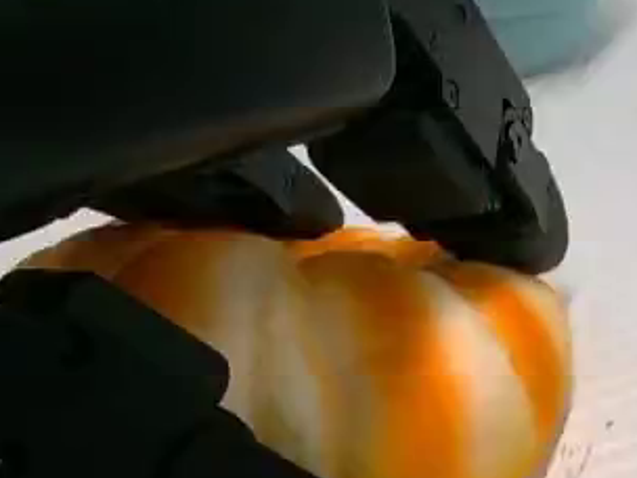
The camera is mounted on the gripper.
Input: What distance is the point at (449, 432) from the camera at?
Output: 13.2 cm, roughly.
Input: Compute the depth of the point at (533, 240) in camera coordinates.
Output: I'd say 14.9 cm.
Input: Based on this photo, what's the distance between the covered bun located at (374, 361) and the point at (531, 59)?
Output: ~16.2 cm
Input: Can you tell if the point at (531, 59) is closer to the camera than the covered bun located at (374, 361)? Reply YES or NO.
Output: NO
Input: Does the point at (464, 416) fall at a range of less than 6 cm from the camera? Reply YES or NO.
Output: NO
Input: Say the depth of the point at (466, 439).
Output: 13.3 cm, roughly.
